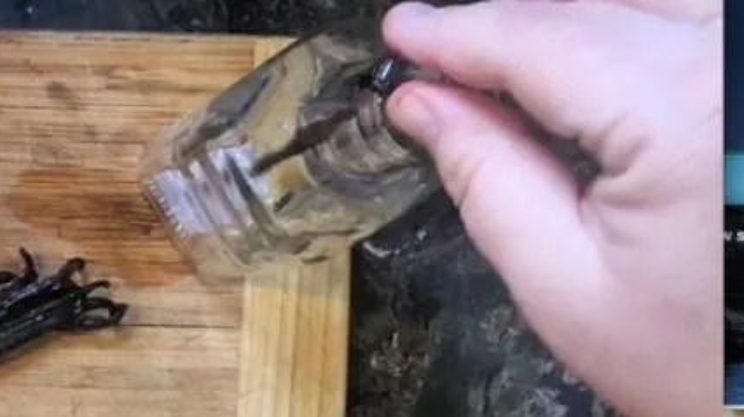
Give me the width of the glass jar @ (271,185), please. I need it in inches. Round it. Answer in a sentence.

Edge to edge, the glass jar @ (271,185) spans 2 in.

